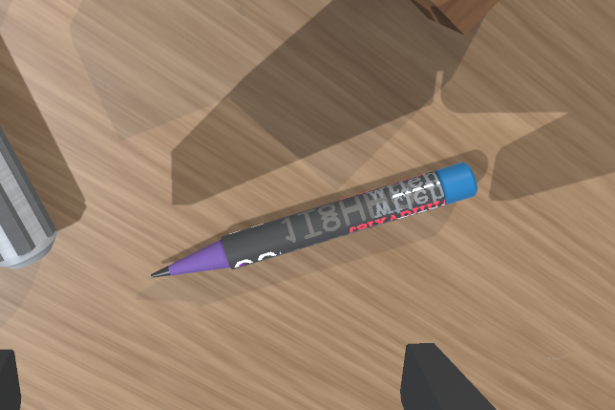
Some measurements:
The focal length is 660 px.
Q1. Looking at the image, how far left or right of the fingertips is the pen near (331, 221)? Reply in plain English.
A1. The horizontal offset in the image from the tool tip to the pen near (331, 221) is 0.036 m right.

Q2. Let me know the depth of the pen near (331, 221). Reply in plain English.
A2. From the viewpoint of this photo, the pen near (331, 221) is 0.196 m away.

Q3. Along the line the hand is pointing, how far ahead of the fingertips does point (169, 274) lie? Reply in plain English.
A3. For the fingertips to be even with point (169, 274), the arm must advance 0.056 m.

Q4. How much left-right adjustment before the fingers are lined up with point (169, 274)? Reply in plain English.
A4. Measured left/right from the fingertips, point (169, 274) sits 0.013 m left.

